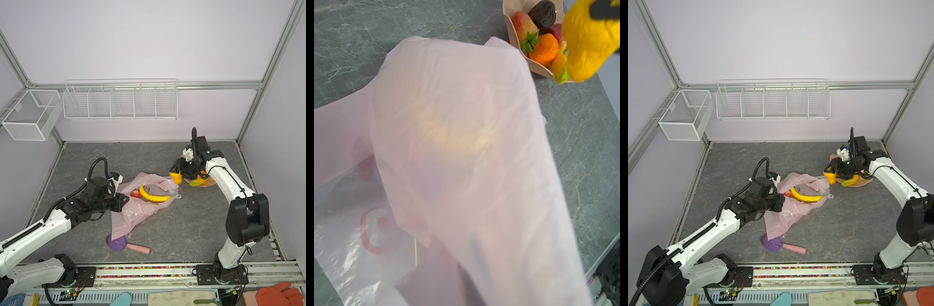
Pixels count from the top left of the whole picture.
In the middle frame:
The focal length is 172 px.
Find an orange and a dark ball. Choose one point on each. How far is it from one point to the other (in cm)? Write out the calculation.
Orange: at (544, 49), depth ≈ 36.3 cm
Dark ball: at (542, 14), depth ≈ 37.2 cm
Offset in the image plane ≈ 7.5 cm
Depth offset = 37.2 - 36.3 = 0.9 cm
Distance = √(offset in the image plane² + depth offset²) = √(7.5² + 0.9²) = 7.6 cm
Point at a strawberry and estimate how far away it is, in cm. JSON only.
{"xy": [523, 25], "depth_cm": 35.0}
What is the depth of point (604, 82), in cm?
53.6
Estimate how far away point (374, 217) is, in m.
0.209
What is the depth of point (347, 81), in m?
0.234
